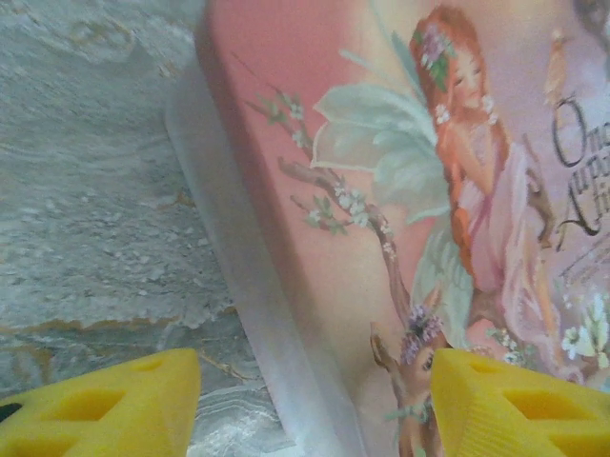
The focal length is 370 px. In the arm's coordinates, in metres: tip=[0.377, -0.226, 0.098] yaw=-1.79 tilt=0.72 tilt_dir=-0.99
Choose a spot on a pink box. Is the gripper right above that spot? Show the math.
Pink box: at (381, 172)
Going straight down, the gripper lands at: (212, 313)
Gap right in the image ≈ 0.020 m
Gap up in the image ≈ 0.049 m
Image right, in the arm's axes = (cos(yaw), sin(yaw)) = (cos(-1.79), sin(-1.79)) = (-0.217, -0.976)
Image up, in the arm's axes = (-sin(yaw), cos(yaw)) = (0.976, -0.217)
Move = gap right × image right + gap up × image up = 0.020 × (-0.217, -0.976) + 0.049 × (0.976, -0.217) = (0.043, -0.030) m
Target = tip + move = (0.377, -0.226) + (0.043, -0.030) = (0.420, -0.256) m
Length of the move = √(0.043² + (-0.030)²) = 0.052 m
Lined up (within 0.02 m)? 0.052 ≥ 0.02, so no
